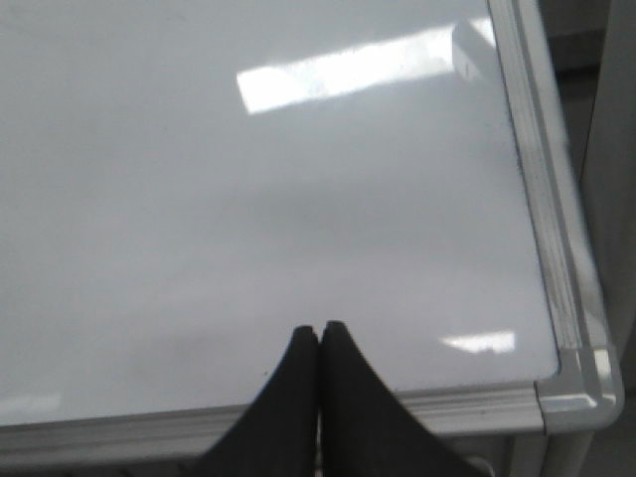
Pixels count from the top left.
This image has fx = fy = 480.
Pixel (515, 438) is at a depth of 195 millimetres.
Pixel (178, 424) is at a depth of 211 millimetres.
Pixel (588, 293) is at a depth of 197 millimetres.
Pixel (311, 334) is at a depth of 106 millimetres.
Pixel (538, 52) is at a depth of 217 millimetres.
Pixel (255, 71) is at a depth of 238 millimetres.
